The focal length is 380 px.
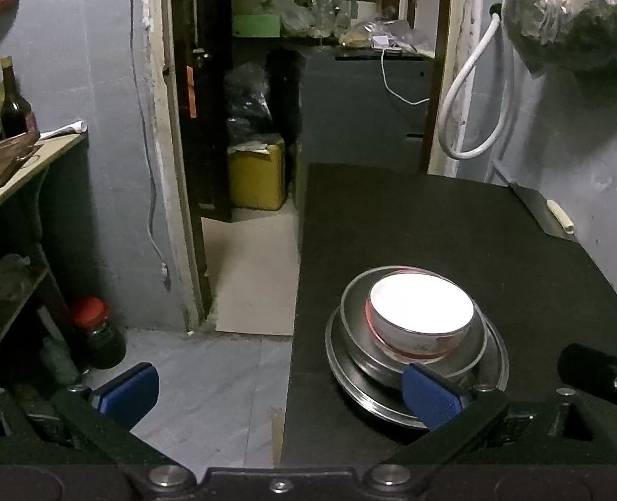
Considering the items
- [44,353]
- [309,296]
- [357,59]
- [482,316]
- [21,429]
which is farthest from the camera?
[357,59]

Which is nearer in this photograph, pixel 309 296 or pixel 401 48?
pixel 309 296

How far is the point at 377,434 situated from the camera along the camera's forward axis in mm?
271

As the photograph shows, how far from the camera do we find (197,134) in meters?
1.631

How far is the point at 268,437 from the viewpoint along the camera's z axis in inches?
39.29

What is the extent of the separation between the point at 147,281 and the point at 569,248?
115.9cm

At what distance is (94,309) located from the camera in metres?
1.069

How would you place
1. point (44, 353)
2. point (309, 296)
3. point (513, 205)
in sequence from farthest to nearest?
point (44, 353), point (513, 205), point (309, 296)

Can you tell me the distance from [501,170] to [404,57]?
2.102 ft

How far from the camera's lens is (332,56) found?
44.32 inches

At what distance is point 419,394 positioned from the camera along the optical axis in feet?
0.417

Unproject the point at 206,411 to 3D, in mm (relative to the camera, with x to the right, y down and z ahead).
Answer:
(-308, 490, 1050)

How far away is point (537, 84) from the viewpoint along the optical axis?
2.121 ft

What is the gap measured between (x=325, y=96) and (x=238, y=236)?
2.747 ft

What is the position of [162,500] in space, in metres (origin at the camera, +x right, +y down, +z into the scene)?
(-0.022, 0.039, 0.047)

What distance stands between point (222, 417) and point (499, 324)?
917 mm

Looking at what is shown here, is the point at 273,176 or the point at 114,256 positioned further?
the point at 273,176

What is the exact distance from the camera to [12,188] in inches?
23.79

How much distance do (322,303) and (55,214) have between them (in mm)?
1006

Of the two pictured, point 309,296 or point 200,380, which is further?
point 200,380

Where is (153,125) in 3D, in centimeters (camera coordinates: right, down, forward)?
(-38.8, -32.5, 87.1)

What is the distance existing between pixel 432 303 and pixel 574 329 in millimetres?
250

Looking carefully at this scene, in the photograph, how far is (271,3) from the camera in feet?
5.480
